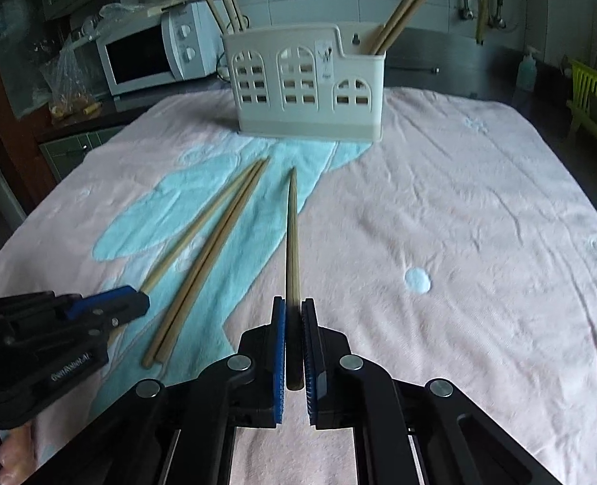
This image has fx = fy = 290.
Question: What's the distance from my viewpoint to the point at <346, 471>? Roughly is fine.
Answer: 0.11 metres

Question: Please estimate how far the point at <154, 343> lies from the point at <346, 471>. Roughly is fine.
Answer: 0.14 metres

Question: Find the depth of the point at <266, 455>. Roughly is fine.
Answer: 0.12 metres

